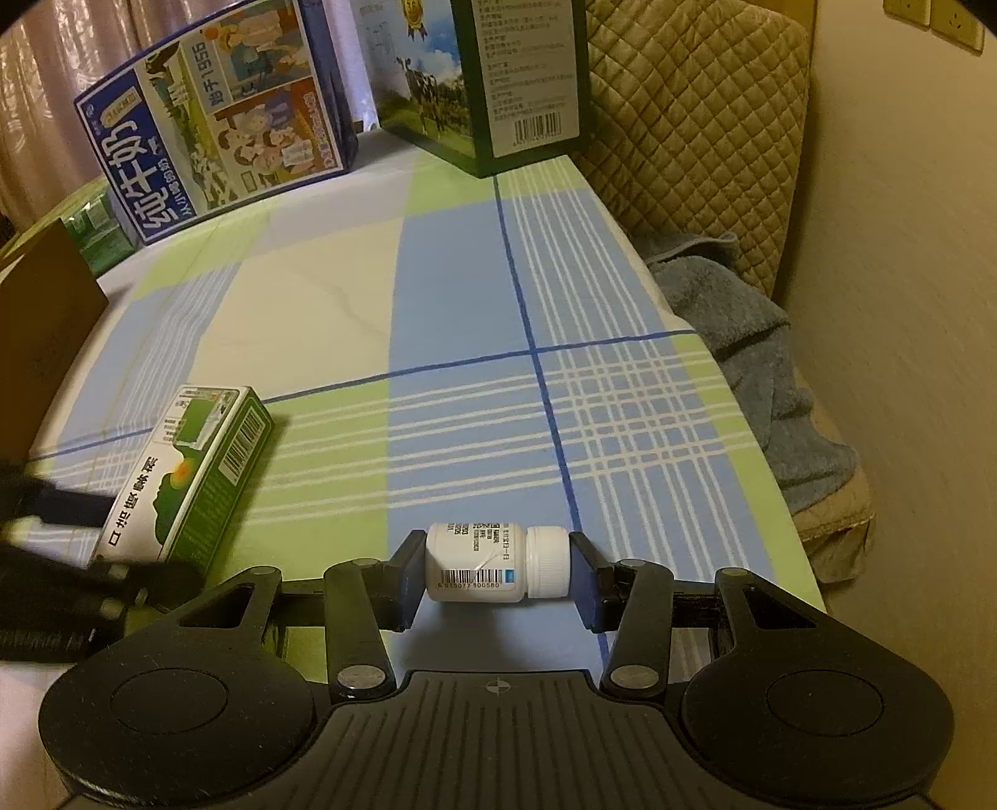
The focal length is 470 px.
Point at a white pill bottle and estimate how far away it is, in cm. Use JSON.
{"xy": [472, 561], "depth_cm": 13.1}
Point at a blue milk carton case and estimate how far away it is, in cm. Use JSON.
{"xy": [230, 113], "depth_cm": 32.3}
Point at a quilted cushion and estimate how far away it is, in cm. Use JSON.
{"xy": [697, 85], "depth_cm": 43.4}
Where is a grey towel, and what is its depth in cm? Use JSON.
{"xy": [739, 324], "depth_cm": 50.8}
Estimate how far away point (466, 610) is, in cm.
16.3
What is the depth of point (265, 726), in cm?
4.3
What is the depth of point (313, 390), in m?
0.237
